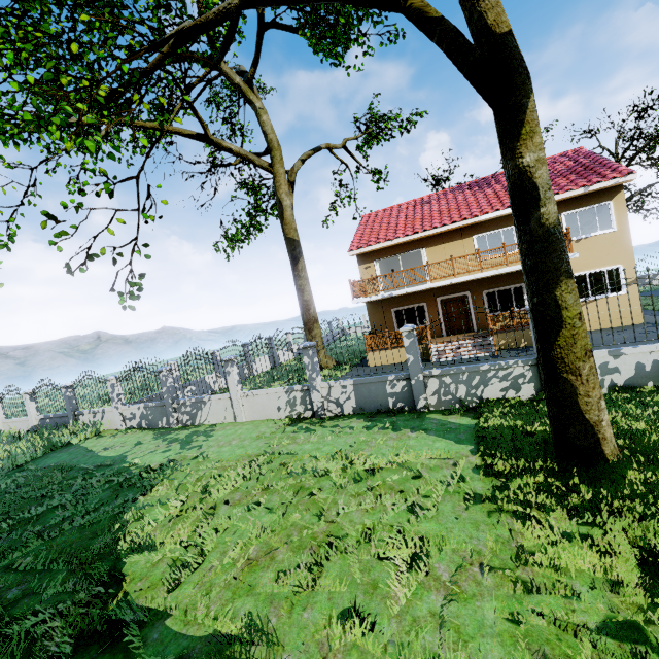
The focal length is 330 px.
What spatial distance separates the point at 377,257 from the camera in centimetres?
1962

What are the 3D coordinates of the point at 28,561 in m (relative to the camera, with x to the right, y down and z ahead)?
(-4.91, 3.79, 5.38)

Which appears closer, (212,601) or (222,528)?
(212,601)

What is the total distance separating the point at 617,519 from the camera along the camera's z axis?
384 cm

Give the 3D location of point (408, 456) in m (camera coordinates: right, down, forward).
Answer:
(1.51, 2.43, 6.30)

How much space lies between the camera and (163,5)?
12.3 m

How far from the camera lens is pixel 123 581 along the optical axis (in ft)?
15.0

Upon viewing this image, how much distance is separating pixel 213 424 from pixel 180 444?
1934 mm

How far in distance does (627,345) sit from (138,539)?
16009 millimetres

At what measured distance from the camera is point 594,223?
15.7 meters

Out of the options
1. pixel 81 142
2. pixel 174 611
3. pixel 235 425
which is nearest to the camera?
pixel 174 611

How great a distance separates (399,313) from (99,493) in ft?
52.3

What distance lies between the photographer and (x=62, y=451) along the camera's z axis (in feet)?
40.6

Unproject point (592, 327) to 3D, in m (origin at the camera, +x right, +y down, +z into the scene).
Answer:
(12.90, -0.08, 16.16)

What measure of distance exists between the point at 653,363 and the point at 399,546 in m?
7.48

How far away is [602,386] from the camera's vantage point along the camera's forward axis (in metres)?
7.84

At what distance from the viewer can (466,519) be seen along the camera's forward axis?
4.41 m

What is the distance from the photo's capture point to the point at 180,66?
1589 centimetres

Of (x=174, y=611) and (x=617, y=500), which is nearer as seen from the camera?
(x=174, y=611)

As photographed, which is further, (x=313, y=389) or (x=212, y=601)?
(x=313, y=389)

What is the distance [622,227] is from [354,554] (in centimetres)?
1892

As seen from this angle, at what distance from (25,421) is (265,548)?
767 inches

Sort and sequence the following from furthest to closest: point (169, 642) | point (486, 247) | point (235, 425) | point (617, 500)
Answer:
1. point (486, 247)
2. point (235, 425)
3. point (617, 500)
4. point (169, 642)
